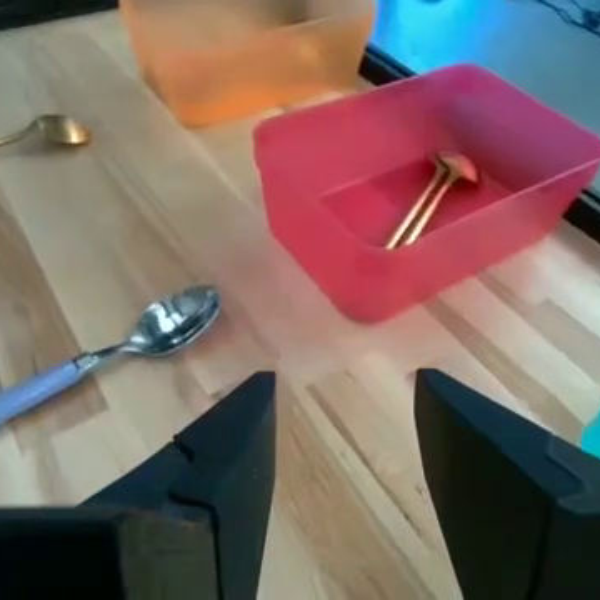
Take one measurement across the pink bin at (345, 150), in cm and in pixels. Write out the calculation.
Real size ~ 19.3 cm
Edge pixels: (280, 242), (548, 108)
Apparent size = sqrt((548 - 280)**2 + (242 - 108)**2) = 300 px
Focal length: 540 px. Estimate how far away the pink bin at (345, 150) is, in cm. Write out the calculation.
Depth = focal length * real size / apparent size = 540 * 19.3 / 300 = 34.7 cm
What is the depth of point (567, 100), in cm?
221.0
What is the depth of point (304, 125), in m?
0.341
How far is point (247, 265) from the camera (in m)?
0.336
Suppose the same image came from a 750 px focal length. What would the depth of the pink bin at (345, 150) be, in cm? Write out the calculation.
Depth = focal length * real size / apparent size = 750 * 19.3 / 300 = 48.2 cm
